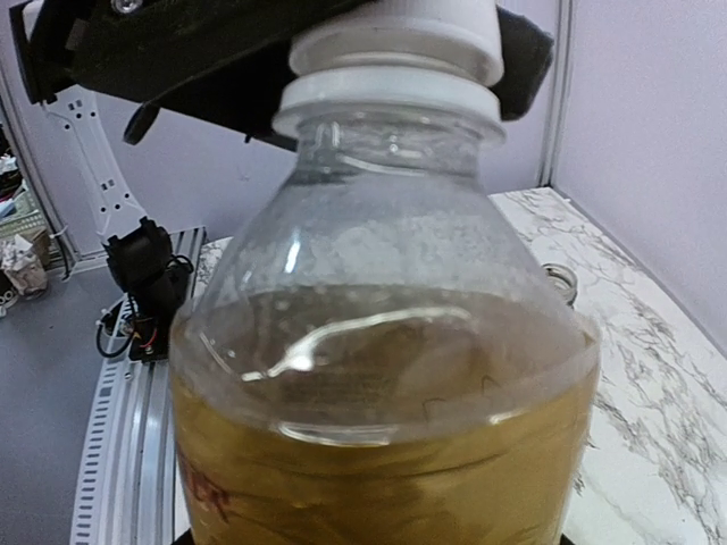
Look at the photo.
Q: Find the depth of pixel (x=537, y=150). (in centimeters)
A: Depth: 75.3 cm.
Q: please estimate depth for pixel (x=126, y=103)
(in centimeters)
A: Depth: 54.4 cm.
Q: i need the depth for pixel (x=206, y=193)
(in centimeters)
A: About 68.2 cm from the camera.
